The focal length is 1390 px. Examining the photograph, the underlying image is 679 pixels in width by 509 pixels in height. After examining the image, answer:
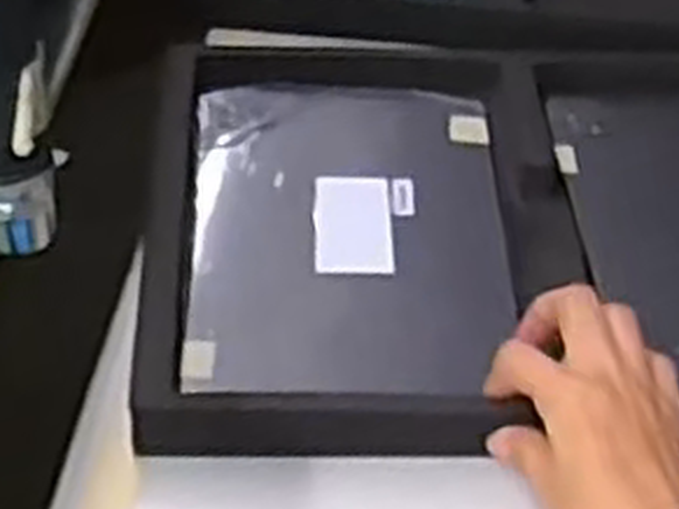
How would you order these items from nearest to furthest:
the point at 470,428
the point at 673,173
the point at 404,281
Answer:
the point at 470,428 < the point at 404,281 < the point at 673,173

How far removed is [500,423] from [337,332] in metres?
0.098

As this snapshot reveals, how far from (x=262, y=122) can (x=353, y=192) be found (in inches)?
3.10

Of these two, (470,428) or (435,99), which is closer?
(470,428)

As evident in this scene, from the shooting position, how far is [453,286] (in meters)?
0.723

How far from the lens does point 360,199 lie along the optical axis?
76.8cm

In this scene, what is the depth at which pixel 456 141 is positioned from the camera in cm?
81.7

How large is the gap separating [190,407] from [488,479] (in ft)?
0.461

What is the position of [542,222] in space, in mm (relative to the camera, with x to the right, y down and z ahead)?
(112, -18, 768)

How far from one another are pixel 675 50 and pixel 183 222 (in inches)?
14.51

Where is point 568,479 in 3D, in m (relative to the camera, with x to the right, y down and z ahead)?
(0.094, 0.092, 0.578)

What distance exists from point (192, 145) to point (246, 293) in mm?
117

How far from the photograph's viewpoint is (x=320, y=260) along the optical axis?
2.405 ft

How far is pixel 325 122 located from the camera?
0.819 metres

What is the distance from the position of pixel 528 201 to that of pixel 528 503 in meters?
0.207

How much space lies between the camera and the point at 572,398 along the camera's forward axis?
0.592m

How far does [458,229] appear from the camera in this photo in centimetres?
75.7

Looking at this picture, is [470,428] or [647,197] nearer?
[470,428]

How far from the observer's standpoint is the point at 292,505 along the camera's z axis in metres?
0.636

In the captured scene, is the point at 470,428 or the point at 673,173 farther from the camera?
the point at 673,173

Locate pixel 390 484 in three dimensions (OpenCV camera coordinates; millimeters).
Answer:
(24, 104, 645)

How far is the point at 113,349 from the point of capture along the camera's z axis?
2.279 ft

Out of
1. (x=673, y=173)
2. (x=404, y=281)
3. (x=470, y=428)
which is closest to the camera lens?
(x=470, y=428)
